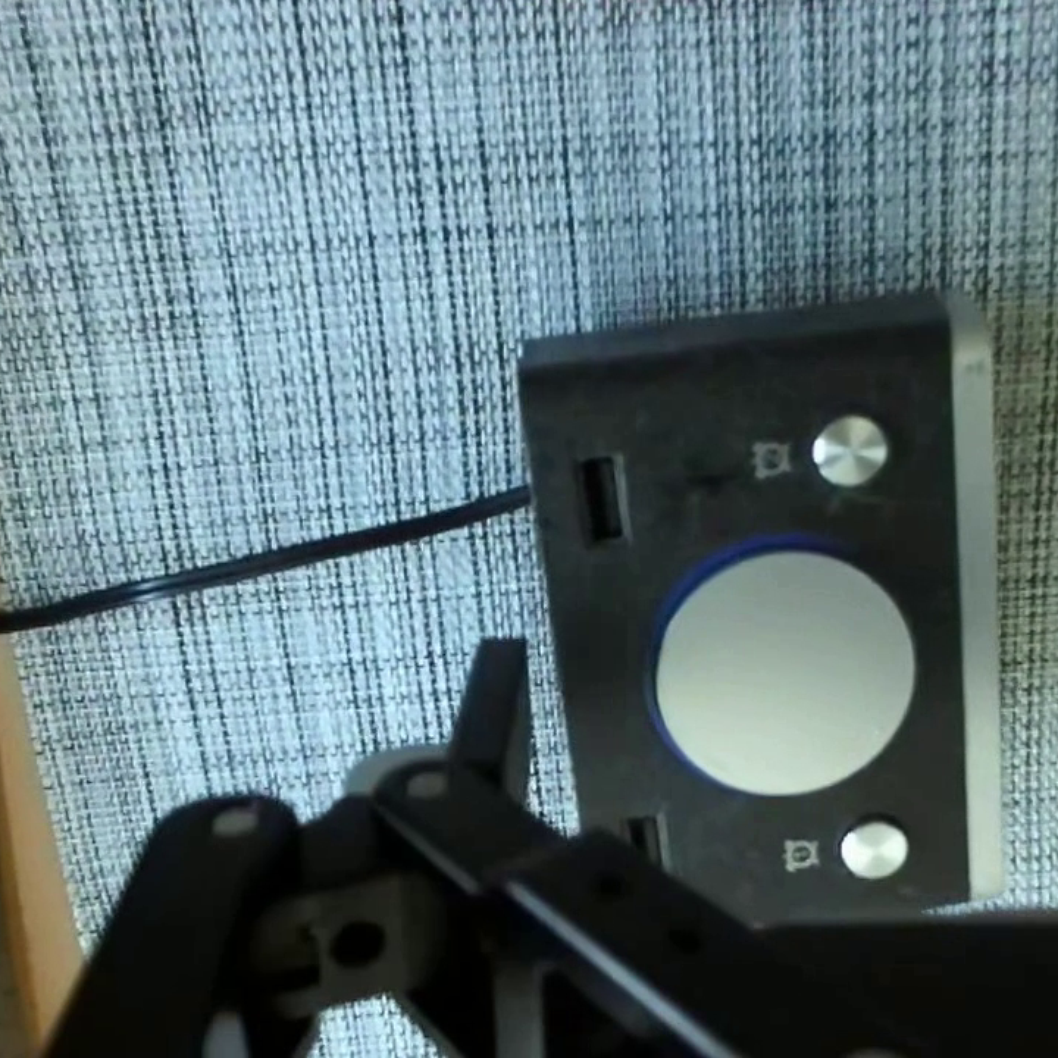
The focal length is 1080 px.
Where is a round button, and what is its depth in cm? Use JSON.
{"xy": [785, 648], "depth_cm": 15.3}
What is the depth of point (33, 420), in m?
0.211
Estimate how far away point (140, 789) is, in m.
0.233
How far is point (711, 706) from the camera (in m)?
0.155
